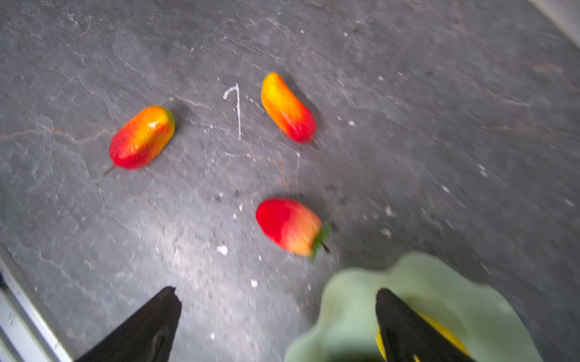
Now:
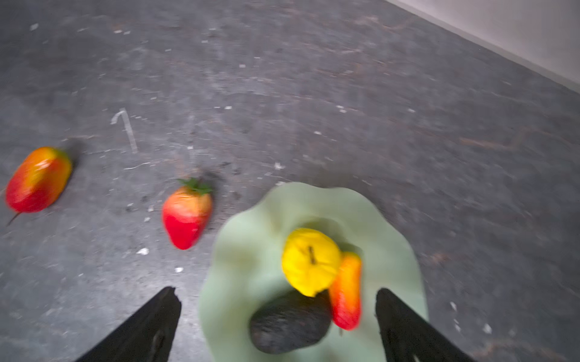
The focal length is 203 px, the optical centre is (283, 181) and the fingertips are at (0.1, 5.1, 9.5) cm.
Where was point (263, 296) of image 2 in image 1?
[334, 349]
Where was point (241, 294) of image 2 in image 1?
[318, 344]
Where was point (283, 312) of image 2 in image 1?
out of view
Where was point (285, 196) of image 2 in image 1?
[413, 269]
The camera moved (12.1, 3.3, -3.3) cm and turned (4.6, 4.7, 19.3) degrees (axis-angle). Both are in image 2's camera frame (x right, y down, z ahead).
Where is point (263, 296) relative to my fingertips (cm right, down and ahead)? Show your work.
Match in image 1: (334, 349)
Lens distortion: small
Without the rotation = (334, 349) rotated by (-4.6, -4.7, -19.3) degrees = (377, 347)
Shift in x = 377 - 263 = 114 px
Pixels from centre = 377 - 283 = 94 px
Depth = (focal length · move right - pixels from centre · move ahead) / shift = (203 · 12.1 - 94 · (-3.3)) / 114 = (2456.3 - (-310.2)) / 114 = 2766.5 / 114 = 24.3 cm
Right of the camera ≈ -2.4 cm
Down from the camera ≈ 12.9 cm
Offset = (right, down, depth) - fingertips = (-2.4, 12.9, 24.3) - (0.1, 5.1, 9.5) = (-2.5, 7.8, 14.8) cm
If I closed now, would that point be between the fingertips? no
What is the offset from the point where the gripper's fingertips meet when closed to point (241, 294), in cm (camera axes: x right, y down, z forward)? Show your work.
Match in image 1: (318, 344)
Lens distortion: small
Without the rotation = (318, 344) rotated by (-4.6, -4.7, -19.3) degrees = (360, 349)
Shift in x = 360 - 241 = 119 px
Pixels from centre = 360 - 283 = 77 px
Depth = (focal length · move right - pixels from centre · move ahead) / shift = (203 · 12.1 - 77 · (-3.3)) / 119 = (2456.3 - (-254.1)) / 119 = 2710.4 / 119 = 22.8 cm
Right of the camera ≈ -4.7 cm
Down from the camera ≈ 11.9 cm
Offset = (right, down, depth) - fingertips = (-4.7, 11.9, 22.8) - (0.1, 5.1, 9.5) = (-4.8, 6.8, 13.3) cm
If I closed now, would that point be between the fingertips? no
